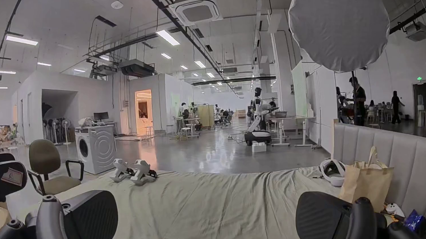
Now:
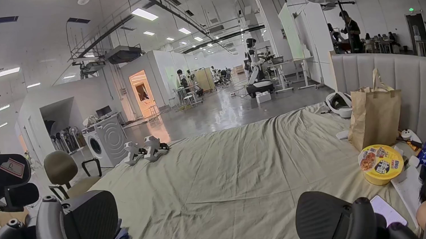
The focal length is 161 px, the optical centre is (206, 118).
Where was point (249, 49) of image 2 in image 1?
[256, 97]
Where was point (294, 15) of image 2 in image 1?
[307, 74]
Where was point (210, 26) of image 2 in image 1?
[224, 66]
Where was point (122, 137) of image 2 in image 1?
[112, 148]
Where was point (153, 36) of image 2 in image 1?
[169, 60]
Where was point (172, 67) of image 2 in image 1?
[178, 94]
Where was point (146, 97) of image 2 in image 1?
[145, 116]
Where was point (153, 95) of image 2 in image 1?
[153, 116]
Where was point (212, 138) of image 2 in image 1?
[201, 179]
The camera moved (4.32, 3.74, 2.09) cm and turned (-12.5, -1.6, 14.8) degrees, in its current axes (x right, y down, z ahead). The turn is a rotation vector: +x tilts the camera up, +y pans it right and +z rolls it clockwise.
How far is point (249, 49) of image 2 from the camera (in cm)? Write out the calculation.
Match in image 1: (256, 97)
Lens distortion: too large to triangulate
Estimated depth ≈ 386.2 cm
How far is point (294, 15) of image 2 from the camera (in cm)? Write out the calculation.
Match in image 1: (307, 74)
Lens distortion: too large to triangulate
Estimated depth ≈ 327.9 cm
